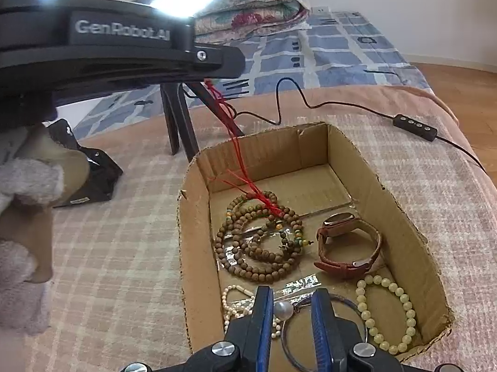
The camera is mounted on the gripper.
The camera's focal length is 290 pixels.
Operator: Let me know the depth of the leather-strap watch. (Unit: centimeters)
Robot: 26.0 centimeters
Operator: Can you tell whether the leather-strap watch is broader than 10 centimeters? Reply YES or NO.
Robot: NO
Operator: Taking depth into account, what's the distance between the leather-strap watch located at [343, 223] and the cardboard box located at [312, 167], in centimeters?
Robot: 11.4 centimeters
